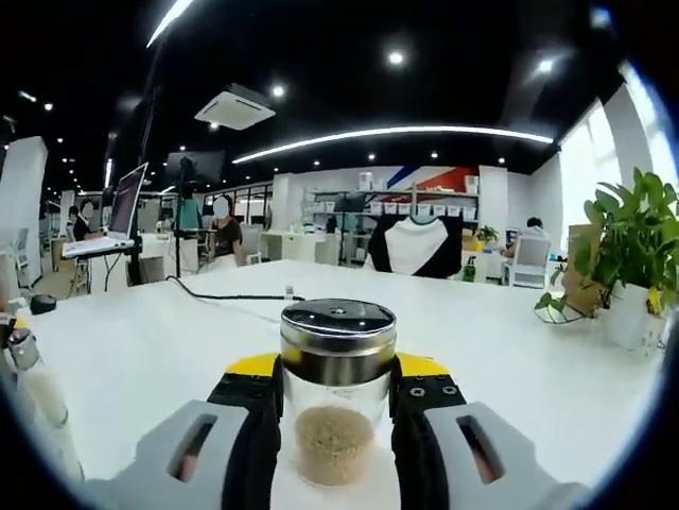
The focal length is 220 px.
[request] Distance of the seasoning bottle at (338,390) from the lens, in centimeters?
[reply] 8.4 centimeters
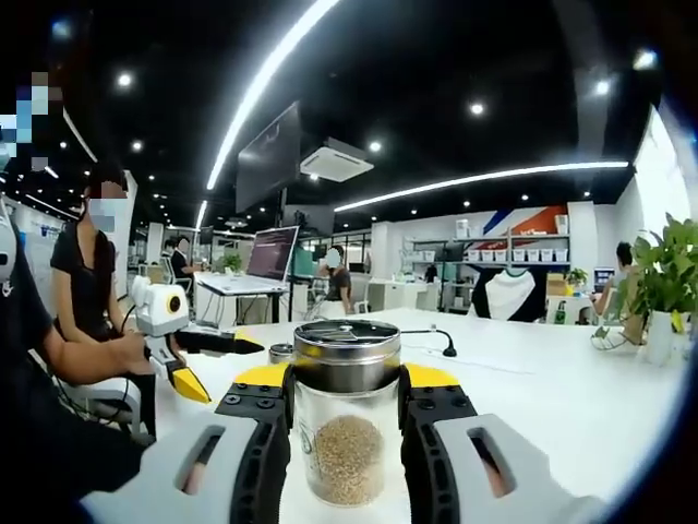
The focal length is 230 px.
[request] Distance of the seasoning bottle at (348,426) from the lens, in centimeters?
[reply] 8.5 centimeters
